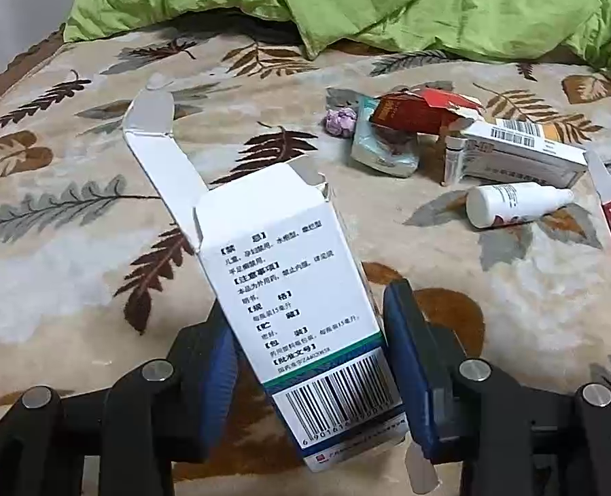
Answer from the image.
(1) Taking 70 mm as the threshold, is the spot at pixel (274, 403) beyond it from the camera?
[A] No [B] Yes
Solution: B
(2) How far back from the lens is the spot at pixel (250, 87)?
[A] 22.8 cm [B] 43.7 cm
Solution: B
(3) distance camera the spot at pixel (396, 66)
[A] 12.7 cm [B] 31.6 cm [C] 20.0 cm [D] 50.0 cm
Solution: D
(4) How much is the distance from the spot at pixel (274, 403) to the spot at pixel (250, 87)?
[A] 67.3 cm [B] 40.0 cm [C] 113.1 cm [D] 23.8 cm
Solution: B
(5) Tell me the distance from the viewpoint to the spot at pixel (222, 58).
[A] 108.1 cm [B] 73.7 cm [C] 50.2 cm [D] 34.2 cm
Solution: C
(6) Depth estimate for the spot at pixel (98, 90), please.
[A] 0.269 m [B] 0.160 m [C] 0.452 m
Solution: C
